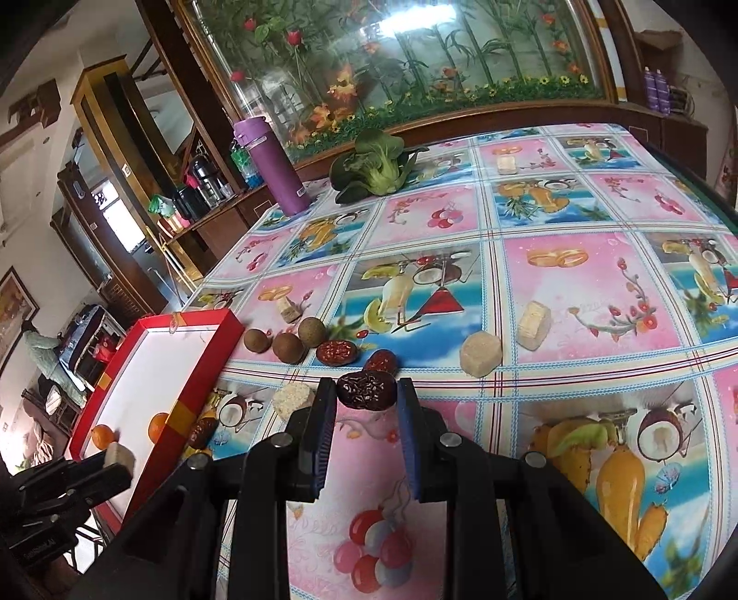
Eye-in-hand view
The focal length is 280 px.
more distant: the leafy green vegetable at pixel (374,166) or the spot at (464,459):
the leafy green vegetable at pixel (374,166)
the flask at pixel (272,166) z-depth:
47cm
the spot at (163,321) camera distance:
34cm
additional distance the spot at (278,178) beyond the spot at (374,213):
11cm
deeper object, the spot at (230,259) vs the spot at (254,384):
the spot at (230,259)
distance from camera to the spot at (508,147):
37cm
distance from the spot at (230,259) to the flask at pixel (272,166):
19cm
